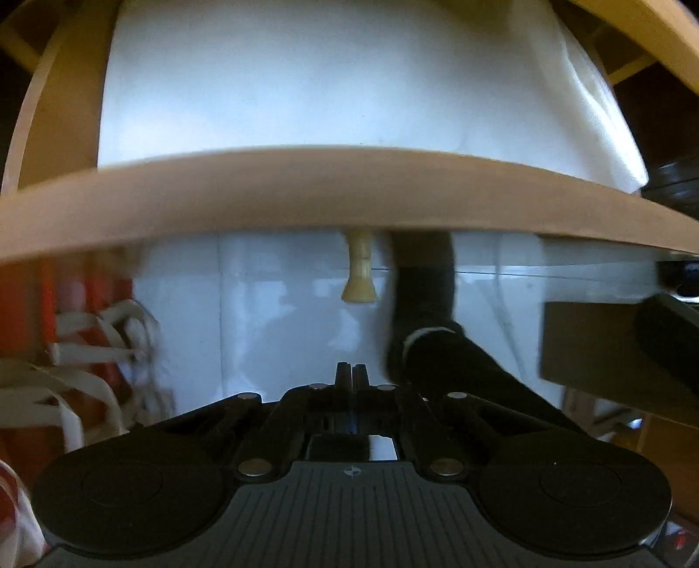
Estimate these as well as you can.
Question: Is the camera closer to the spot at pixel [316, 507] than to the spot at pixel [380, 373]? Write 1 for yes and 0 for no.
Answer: 1

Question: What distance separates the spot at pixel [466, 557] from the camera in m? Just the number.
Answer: 0.04

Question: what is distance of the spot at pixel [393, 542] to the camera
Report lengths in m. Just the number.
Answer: 0.04

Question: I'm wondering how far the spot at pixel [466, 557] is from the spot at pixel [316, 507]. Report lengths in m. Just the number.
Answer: 0.03

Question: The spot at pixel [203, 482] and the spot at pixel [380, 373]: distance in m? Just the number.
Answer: 0.43

